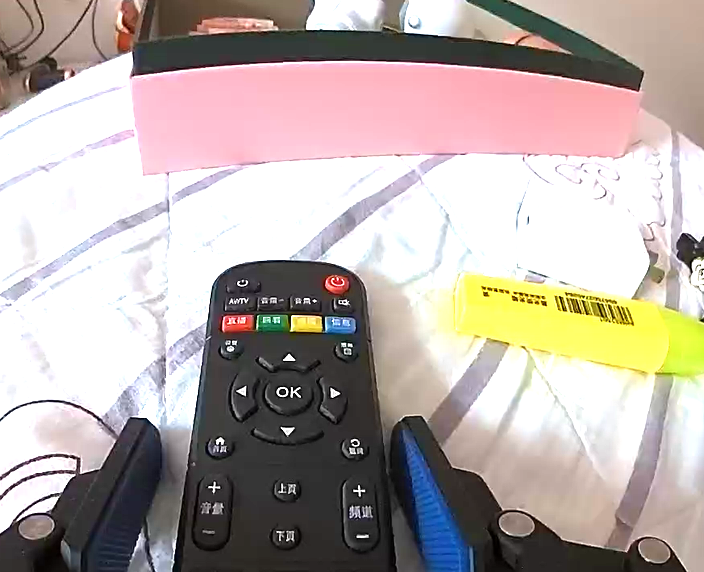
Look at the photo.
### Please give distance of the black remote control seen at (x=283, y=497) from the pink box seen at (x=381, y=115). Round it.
7in

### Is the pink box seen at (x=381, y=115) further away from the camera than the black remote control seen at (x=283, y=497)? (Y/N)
Y

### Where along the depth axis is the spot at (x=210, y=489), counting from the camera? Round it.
4in

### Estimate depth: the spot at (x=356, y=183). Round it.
8in

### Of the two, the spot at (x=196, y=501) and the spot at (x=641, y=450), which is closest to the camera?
the spot at (x=196, y=501)

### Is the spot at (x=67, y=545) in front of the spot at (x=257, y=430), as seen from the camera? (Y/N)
Y

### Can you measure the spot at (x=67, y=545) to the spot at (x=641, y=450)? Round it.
6in

